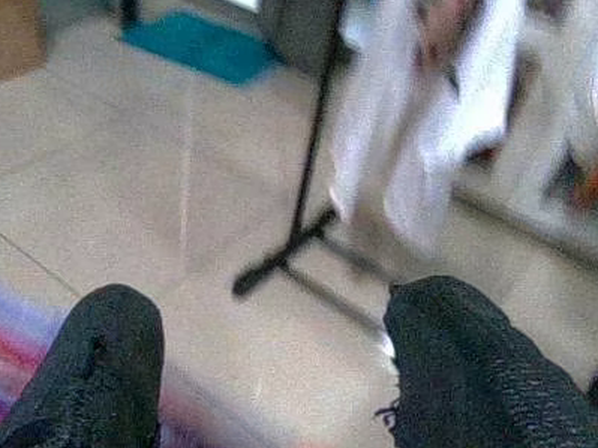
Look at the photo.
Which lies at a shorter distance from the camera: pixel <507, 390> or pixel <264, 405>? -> Pixel <507, 390>, by the look of it.
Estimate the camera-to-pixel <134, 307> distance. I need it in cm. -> Maybe 8.6cm.
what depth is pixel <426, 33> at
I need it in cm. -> Somewhere near 79.1cm.
